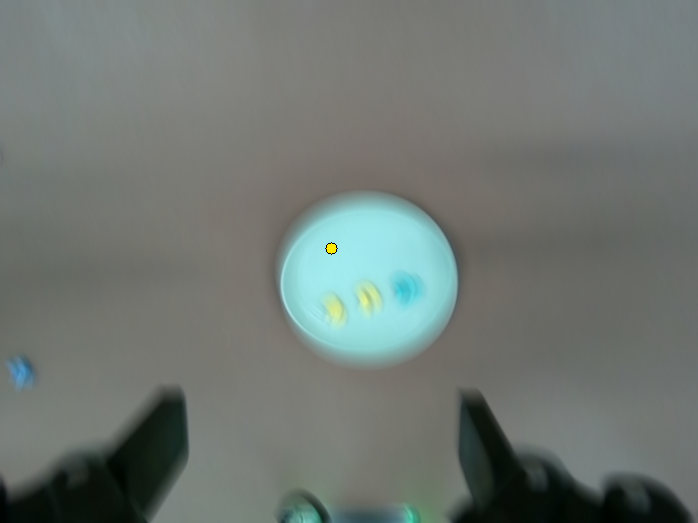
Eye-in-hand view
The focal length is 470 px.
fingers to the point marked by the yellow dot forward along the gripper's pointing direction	37 cm
